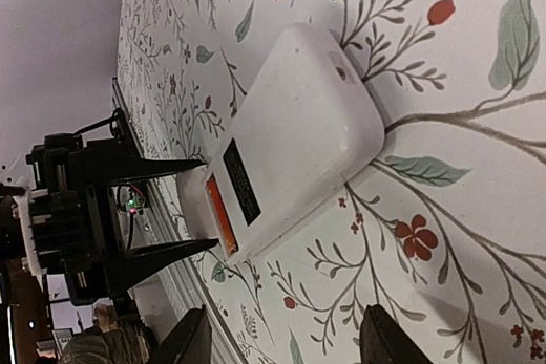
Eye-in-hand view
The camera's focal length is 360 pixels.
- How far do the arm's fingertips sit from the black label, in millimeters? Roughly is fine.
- Approximately 81 millimetres.
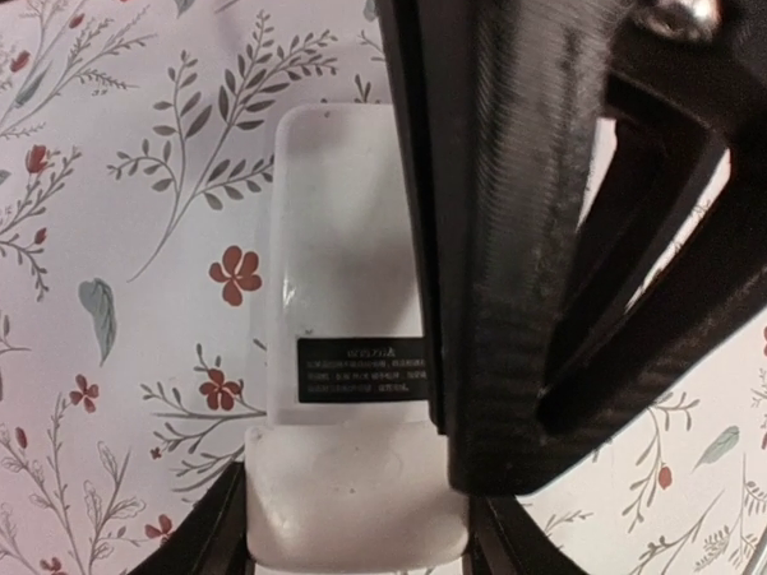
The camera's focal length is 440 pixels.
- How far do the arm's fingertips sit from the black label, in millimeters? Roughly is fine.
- Approximately 30 millimetres.
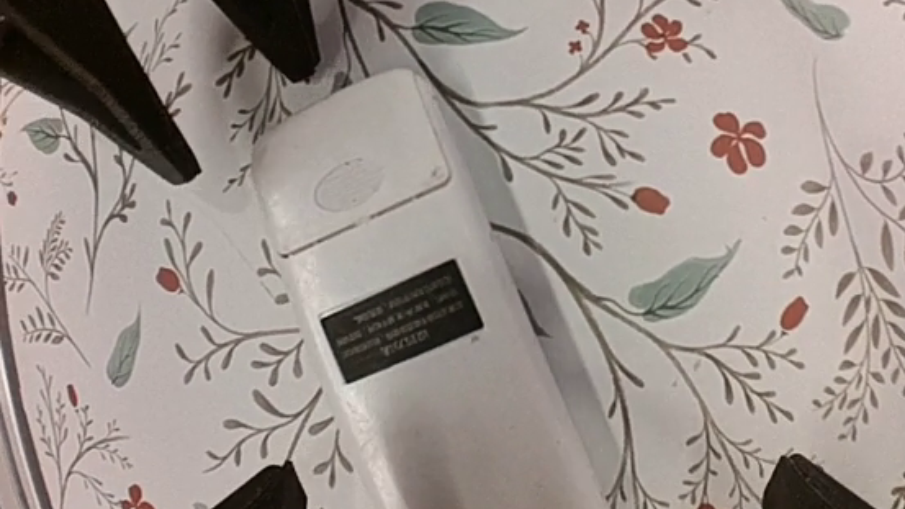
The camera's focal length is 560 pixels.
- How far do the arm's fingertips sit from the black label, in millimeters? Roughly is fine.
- Approximately 50 millimetres.
